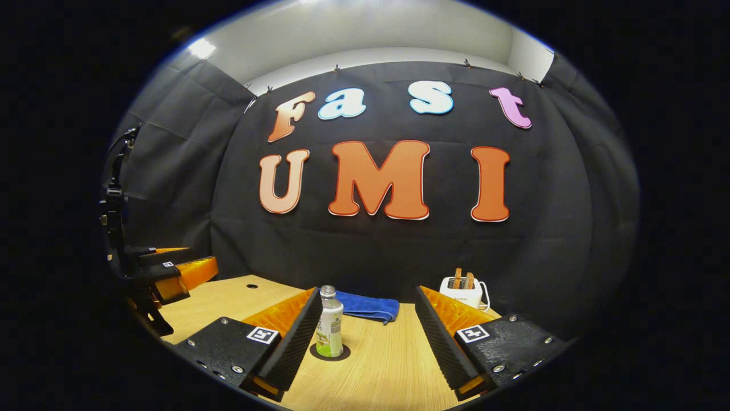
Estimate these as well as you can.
The 3D distance between the blue cloth located at (x=366, y=306) and the toaster located at (x=462, y=293) comes to 32.7 centimeters.
The camera's distance to the blue cloth located at (x=366, y=306) comes out to 54.2 centimeters.
The distance from the camera to point (x=229, y=302) is 42.4 centimeters.
The camera is separated from point (x=481, y=100) by 54.5 centimeters.
The picture puts the toaster located at (x=462, y=293) at a depth of 37.0 centimeters.
The camera sees point (x=319, y=87) at a depth of 77.6 centimeters.
Point (x=243, y=214) appears at a camera distance of 75.8 centimeters.
Along the camera's viewing axis, point (x=242, y=304) is 44.6 centimeters out.
